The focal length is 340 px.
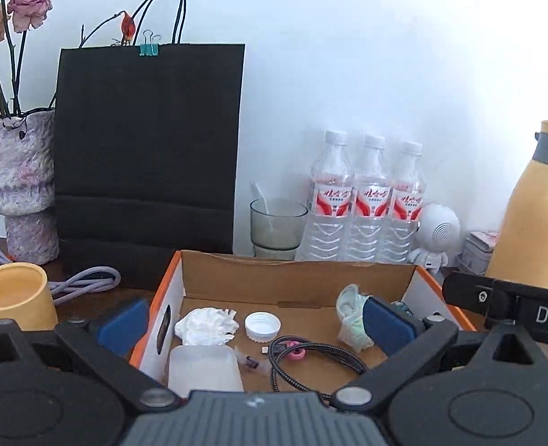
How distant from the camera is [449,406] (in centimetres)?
5.3

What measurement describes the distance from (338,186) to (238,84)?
209 mm

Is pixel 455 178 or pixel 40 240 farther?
pixel 455 178

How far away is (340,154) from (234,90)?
7.56 inches

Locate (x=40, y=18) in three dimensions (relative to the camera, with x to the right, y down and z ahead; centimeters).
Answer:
(-28.4, -25.1, 28.2)

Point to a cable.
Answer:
(313, 354)

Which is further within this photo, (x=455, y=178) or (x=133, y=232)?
(x=455, y=178)

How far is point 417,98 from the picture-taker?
0.497m

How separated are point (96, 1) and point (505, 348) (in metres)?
0.613

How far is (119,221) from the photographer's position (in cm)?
41.9

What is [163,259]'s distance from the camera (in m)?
0.440

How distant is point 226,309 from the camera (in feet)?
1.352

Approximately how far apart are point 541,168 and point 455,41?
0.261 metres

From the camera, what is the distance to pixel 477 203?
0.575 meters

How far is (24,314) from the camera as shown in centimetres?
25.9

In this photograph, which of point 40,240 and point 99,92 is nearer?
point 99,92

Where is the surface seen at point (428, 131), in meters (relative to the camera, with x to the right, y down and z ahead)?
(0.265, -0.155, 0.518)

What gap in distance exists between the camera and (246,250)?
1.880 ft
